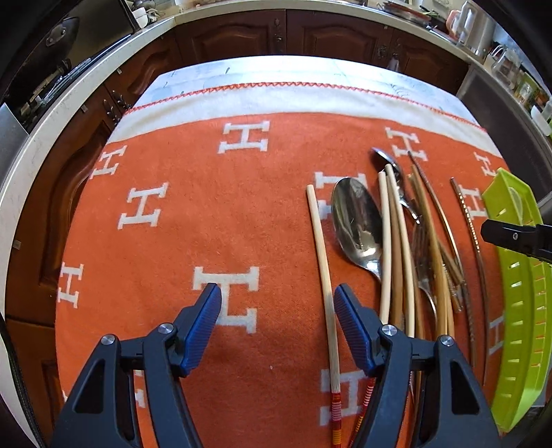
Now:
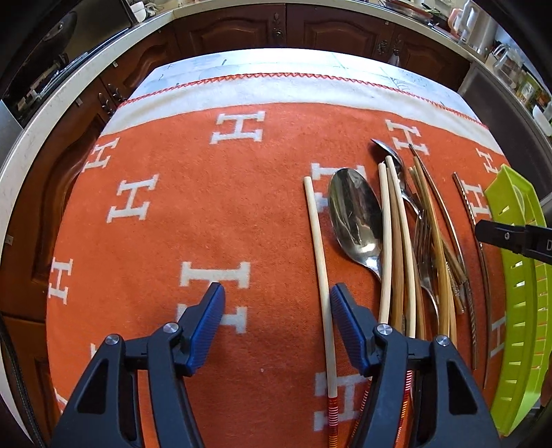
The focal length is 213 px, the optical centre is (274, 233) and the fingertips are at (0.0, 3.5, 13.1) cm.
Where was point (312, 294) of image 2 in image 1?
[316, 295]
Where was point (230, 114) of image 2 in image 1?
[236, 124]
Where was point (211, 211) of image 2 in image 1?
[221, 218]
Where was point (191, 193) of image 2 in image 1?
[201, 201]
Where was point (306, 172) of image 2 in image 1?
[310, 180]
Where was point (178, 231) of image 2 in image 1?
[189, 237]
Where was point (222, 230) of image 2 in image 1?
[232, 236]
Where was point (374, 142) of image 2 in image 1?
[374, 150]
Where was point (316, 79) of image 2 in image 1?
[318, 88]
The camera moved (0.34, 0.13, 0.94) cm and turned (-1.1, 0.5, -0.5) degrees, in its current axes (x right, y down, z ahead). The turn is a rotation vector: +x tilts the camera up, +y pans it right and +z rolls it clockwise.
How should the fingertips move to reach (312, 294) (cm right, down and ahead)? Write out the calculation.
In image 1: (316, 295)
Lens distortion: small
Without the rotation = (316, 295) rotated by (1.1, -0.5, 0.5) degrees = (313, 291)
Parallax in y = 291 - 294 = -3 px, too small to triangulate
Depth by eye ≈ 12.4 cm
Right of the camera ≈ 2.3 cm
Down from the camera ≈ 3.7 cm
From the fingertips = (right, down, depth) - fingertips = (2.3, 3.7, 12.4) - (0.0, 3.5, 13.1) = (2.3, 0.2, -0.7) cm
Would the fingertips close on that exact spot? maybe
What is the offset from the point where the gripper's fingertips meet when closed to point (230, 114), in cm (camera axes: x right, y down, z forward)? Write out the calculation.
In image 1: (236, 124)
Lens distortion: too large to triangulate
Depth by eye ≈ 18.3 cm
Right of the camera ≈ -4.3 cm
Down from the camera ≈ -11.8 cm
From the fingertips = (right, down, depth) - fingertips = (-4.3, -11.8, 18.3) - (0.0, 3.5, 13.1) = (-4.3, -15.3, 5.2) cm
Would the fingertips close on that exact spot? no
